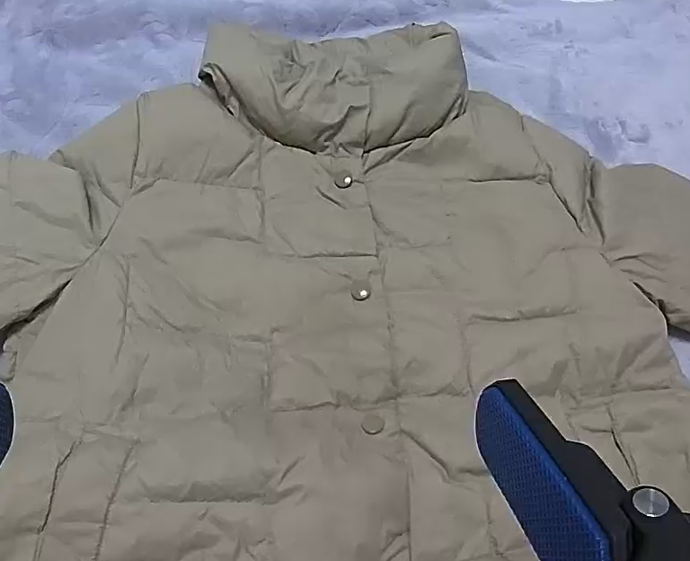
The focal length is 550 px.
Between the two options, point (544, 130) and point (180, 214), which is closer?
point (180, 214)

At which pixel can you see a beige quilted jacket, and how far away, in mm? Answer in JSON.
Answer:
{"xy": [281, 326], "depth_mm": 389}

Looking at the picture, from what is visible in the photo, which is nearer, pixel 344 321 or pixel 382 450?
pixel 382 450

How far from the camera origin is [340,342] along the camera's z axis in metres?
0.388

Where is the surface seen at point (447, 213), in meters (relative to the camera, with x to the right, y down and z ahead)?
(0.086, -0.053, 0.453)

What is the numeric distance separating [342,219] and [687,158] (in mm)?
418

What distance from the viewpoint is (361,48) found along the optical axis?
0.481 m

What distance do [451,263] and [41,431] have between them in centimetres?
32.3

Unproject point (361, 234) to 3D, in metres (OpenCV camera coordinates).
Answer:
(0.013, -0.036, 0.437)

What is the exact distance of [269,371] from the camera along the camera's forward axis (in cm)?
37.0

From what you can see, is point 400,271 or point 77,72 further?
point 77,72

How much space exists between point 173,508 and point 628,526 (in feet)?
0.967

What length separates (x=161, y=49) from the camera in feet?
1.654

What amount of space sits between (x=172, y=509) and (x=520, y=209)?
1.145 feet

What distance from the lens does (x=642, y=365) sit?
0.402 m

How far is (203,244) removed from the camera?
40.7cm

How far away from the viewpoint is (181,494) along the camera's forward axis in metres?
0.311

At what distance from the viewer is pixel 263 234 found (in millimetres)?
423
